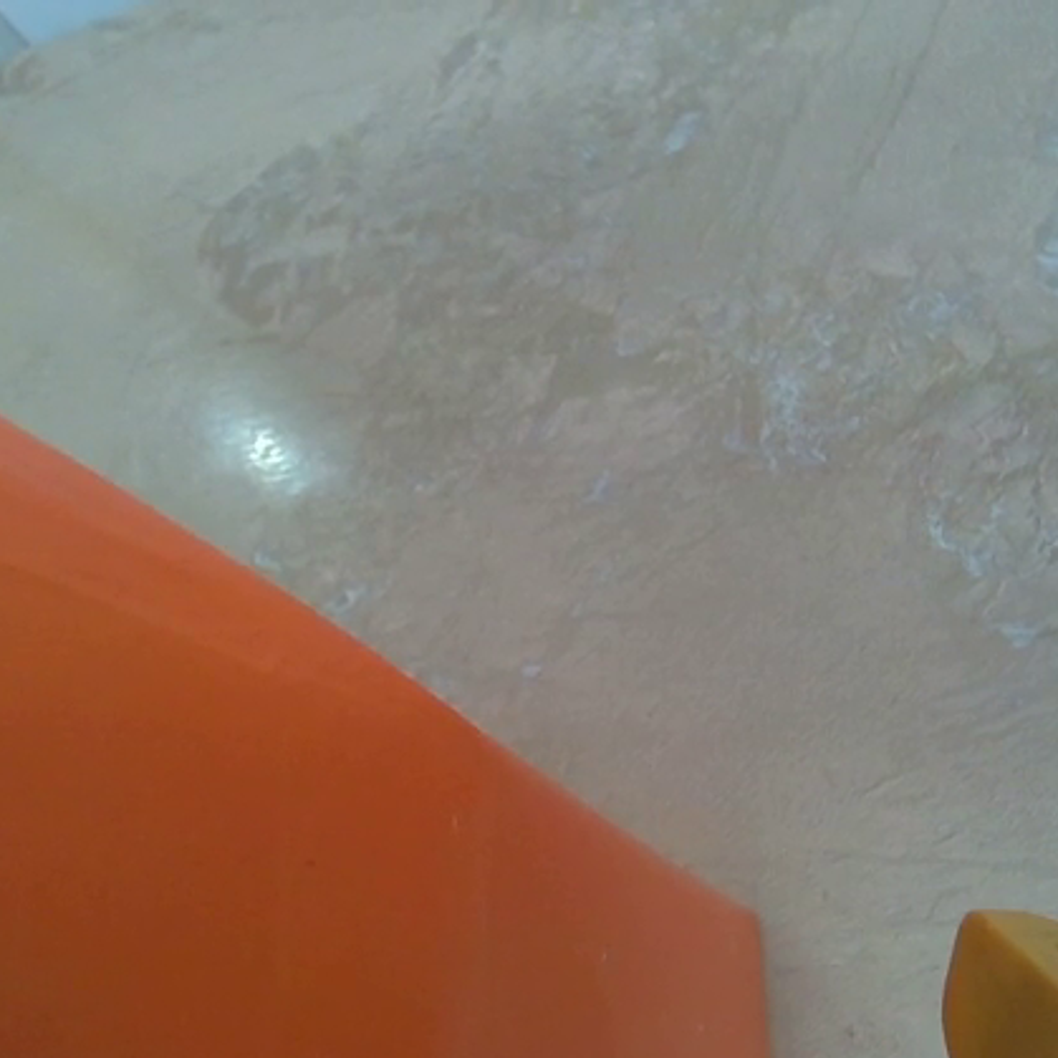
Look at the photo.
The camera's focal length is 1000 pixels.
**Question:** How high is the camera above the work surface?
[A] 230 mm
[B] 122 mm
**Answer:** A

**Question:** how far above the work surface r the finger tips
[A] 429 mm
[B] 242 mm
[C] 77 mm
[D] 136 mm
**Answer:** D

